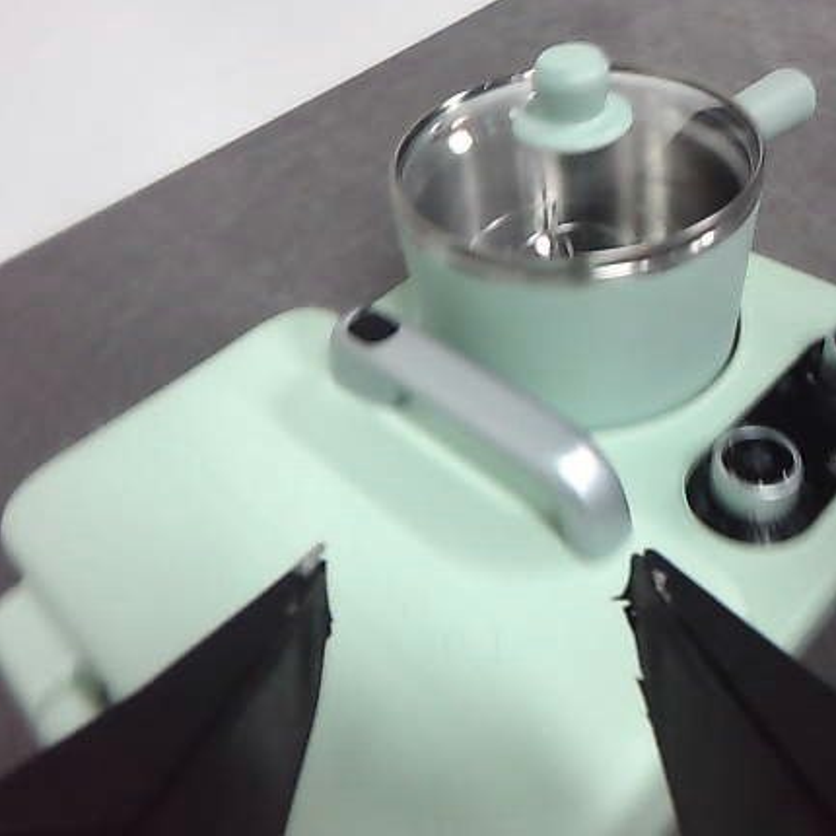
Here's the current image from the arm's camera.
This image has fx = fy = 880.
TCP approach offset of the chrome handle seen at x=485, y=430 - 166 millimetres.
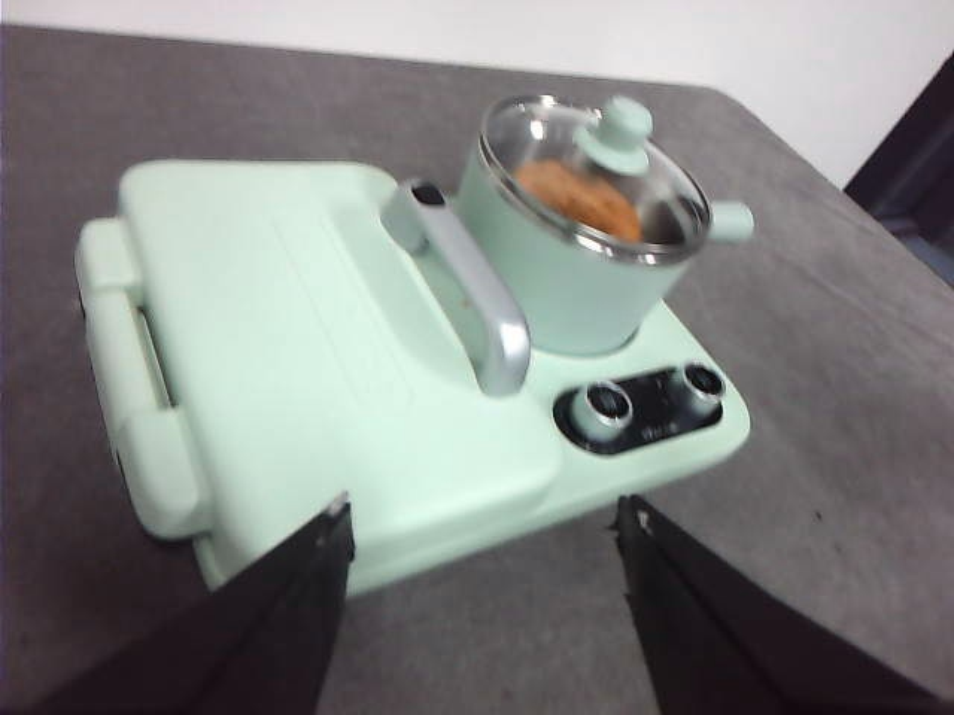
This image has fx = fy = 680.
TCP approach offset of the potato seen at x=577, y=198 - 314 millimetres.
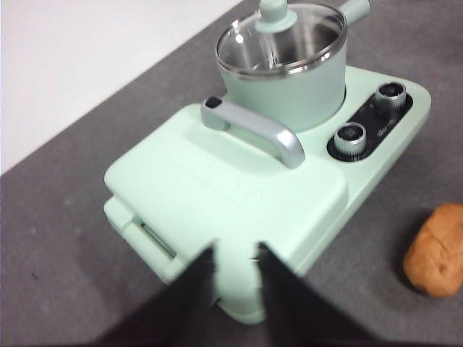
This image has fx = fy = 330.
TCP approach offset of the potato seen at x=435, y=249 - 137 millimetres.
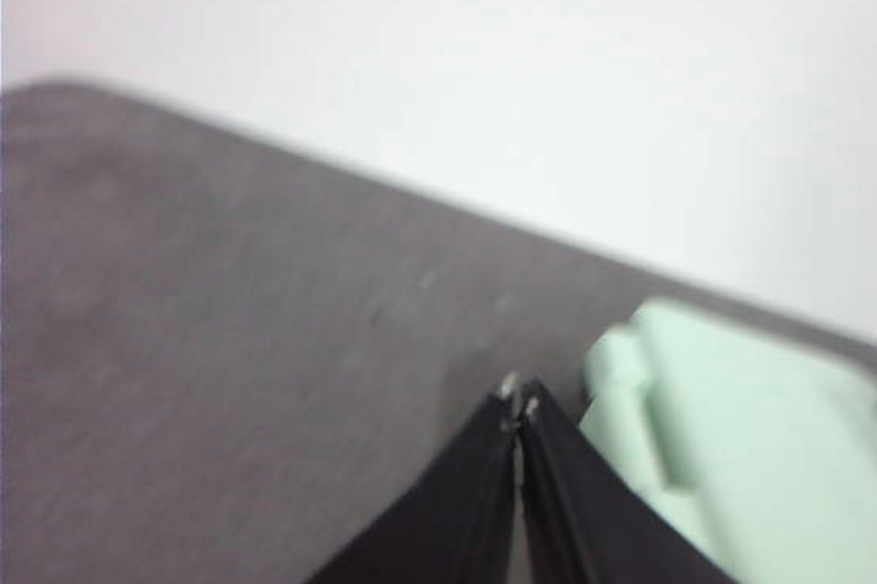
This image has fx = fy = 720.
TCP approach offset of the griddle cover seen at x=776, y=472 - 145 millimetres.
